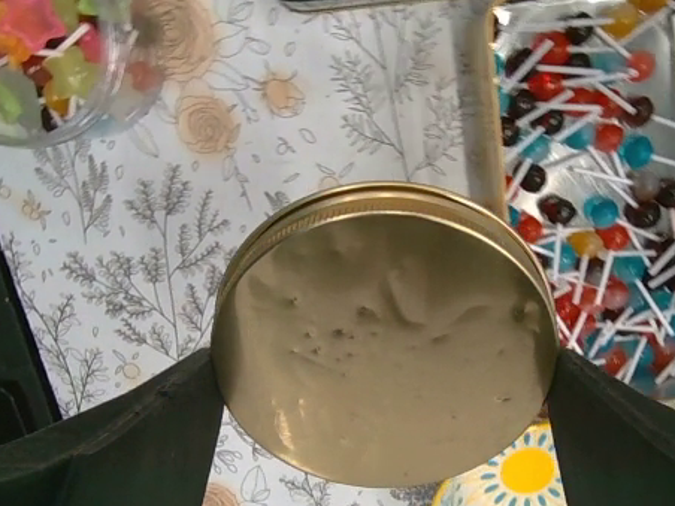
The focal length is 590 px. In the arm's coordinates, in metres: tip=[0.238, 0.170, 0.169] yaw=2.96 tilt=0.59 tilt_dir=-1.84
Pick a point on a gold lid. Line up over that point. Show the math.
Gold lid: at (384, 347)
Where the gripper would land: (387, 362)
Error right in the picture ~ -0.002 m
Error up in the picture ~ 0.010 m
Picture right, in the arm's axes = (cos(yaw), sin(yaw)) = (cos(2.96), sin(2.96)) = (-0.984, 0.181)
Picture up, in the arm's axes = (-sin(yaw), cos(yaw)) = (-0.181, -0.984)
Move = error right * picture right + error up * picture up = -0.002 * (-0.984, 0.181) + 0.010 * (-0.181, -0.984) = (0.000, -0.010) m
New position = tip + move = (0.238, 0.170) + (0.000, -0.010) = (0.238, 0.160) m
Distance to move = sqrt(0.000**2 + (-0.010)**2) = 0.010 m
Lined up to begin with (within 0.02 m)? 0.010 < 0.02, so yes
